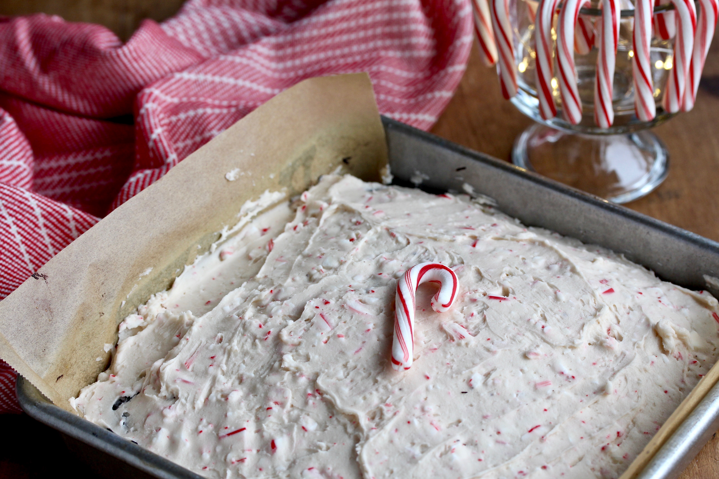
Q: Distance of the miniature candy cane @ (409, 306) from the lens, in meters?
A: 0.429 m
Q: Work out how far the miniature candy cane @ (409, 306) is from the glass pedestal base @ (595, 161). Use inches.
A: 7.5 in
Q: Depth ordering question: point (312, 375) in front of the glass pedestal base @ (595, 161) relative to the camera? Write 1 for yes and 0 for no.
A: 1
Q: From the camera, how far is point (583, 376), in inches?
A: 16.7 in
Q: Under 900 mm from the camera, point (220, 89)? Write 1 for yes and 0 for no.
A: 1
